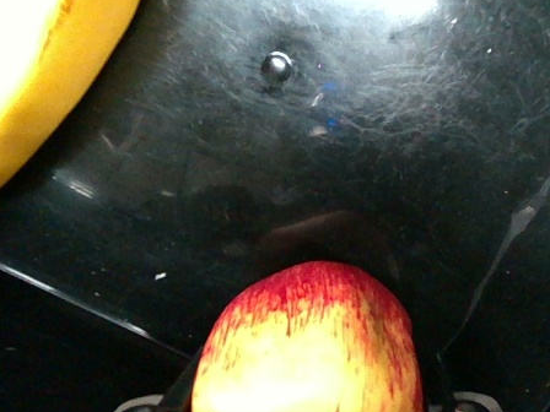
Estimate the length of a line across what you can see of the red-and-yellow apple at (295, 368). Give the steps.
Real size ~ 5.6 cm
Endpoints: (197, 368), (418, 368)
Apparent size = 418 - 197 = 221 px
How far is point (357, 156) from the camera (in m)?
0.16
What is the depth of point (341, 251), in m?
0.17
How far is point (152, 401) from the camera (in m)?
0.12
